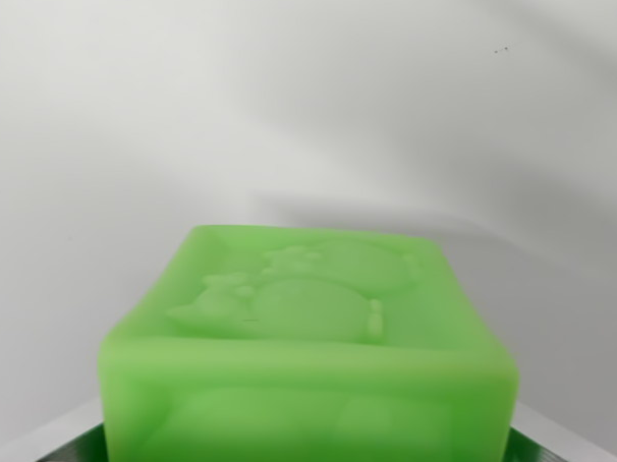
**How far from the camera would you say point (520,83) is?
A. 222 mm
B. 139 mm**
B.

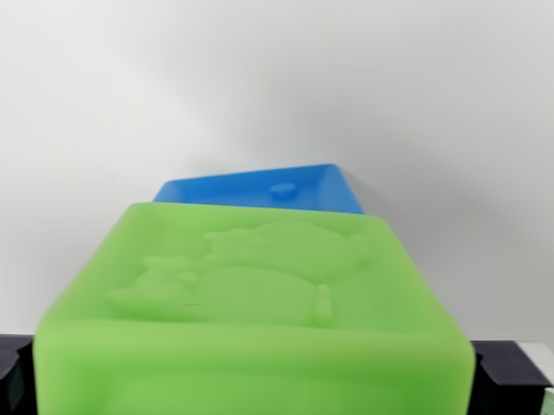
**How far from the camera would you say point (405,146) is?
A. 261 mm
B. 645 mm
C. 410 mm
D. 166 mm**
D.

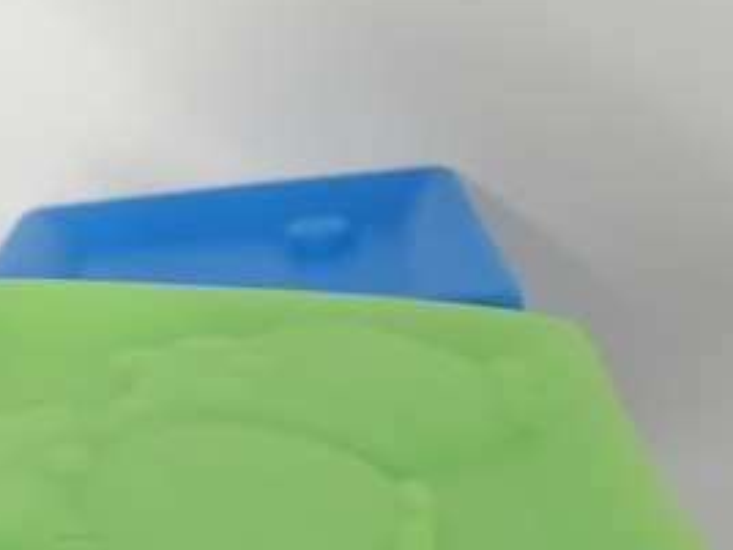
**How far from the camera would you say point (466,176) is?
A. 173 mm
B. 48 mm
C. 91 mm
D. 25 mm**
A.

